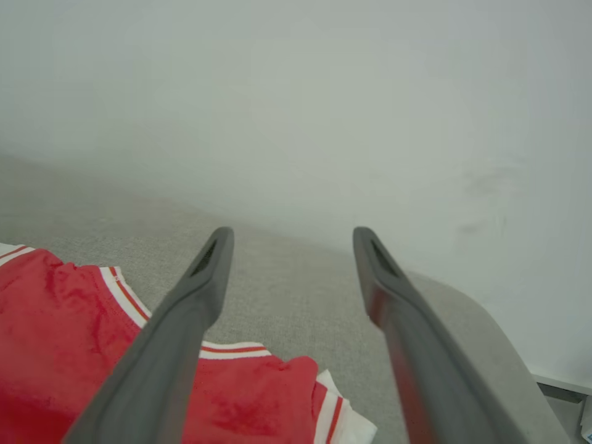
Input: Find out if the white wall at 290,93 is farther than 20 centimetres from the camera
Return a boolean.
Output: True
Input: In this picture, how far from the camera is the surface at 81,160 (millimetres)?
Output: Maybe 569 millimetres.
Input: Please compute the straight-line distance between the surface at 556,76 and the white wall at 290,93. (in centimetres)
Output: Just about 40.6 centimetres.
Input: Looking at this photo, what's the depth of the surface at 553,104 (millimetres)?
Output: 458 millimetres from the camera.
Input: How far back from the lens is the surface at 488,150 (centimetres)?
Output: It's about 49.9 centimetres away.
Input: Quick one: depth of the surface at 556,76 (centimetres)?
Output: That's 44.0 centimetres.
